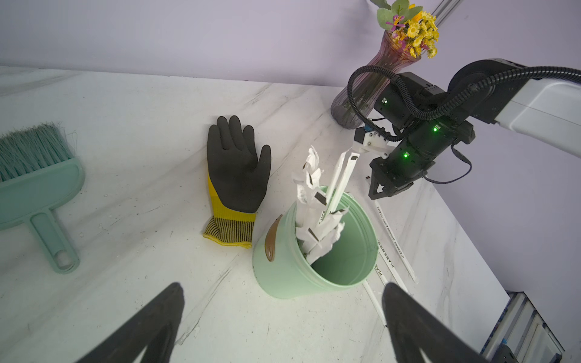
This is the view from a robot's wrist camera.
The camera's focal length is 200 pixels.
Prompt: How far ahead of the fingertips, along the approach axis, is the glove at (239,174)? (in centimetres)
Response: 26.5

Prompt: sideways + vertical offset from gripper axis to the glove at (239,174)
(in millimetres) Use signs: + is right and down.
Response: (-83, 70)

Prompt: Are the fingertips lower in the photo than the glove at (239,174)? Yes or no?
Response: yes

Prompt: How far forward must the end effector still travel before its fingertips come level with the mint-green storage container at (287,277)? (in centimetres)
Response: 9.4

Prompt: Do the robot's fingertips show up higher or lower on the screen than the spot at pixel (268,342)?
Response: higher

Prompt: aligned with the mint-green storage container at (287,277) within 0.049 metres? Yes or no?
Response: no

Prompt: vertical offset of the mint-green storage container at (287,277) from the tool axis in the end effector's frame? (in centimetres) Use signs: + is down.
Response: 10.6

